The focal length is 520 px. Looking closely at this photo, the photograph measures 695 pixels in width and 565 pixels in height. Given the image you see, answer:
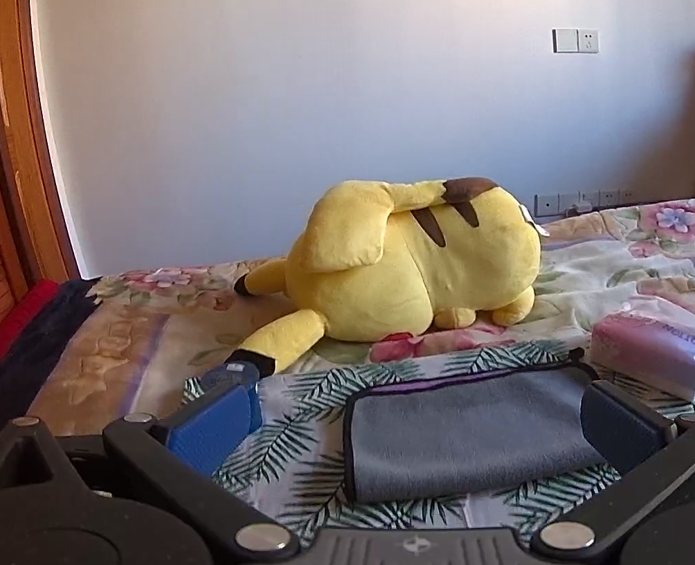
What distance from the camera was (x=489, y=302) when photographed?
0.725 m

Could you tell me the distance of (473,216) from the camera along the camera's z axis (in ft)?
2.313

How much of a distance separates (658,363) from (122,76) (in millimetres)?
1705

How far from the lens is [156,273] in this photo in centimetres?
99.2

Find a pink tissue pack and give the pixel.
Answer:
(655, 352)

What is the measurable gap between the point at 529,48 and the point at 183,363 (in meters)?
1.418

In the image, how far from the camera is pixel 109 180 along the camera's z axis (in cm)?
167.6

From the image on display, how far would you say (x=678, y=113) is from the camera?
151.6cm

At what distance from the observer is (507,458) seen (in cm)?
43.9

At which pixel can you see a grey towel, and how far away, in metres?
[470, 431], 0.494 metres

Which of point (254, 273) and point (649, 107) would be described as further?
point (649, 107)

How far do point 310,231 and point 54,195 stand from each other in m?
1.393

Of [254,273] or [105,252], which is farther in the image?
[105,252]

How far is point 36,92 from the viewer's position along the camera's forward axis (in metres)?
1.470

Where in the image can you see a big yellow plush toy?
(414, 264)

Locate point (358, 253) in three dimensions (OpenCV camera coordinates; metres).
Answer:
(0.014, -0.038, 0.669)

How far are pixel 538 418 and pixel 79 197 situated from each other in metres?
1.752

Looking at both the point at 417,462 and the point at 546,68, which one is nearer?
the point at 417,462

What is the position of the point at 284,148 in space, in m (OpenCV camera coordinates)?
(-0.210, -0.432, 1.638)

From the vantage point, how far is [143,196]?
1.704 meters
